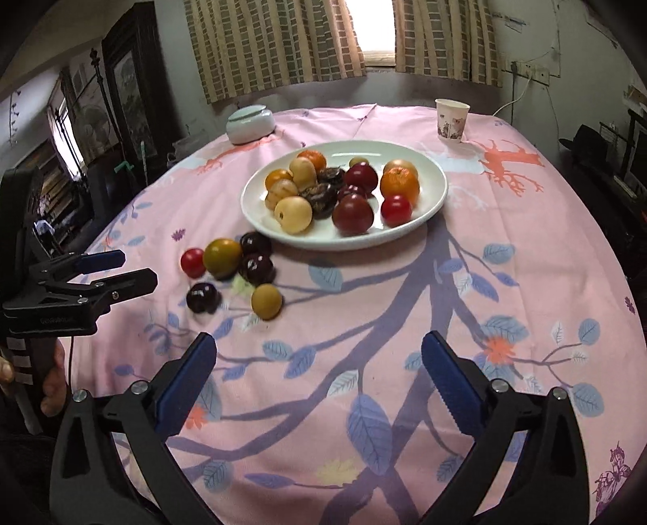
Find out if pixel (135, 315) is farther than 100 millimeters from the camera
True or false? True
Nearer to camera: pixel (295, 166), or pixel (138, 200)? Pixel (295, 166)
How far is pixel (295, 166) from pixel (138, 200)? 400 millimeters
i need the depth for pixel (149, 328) 209 millimeters
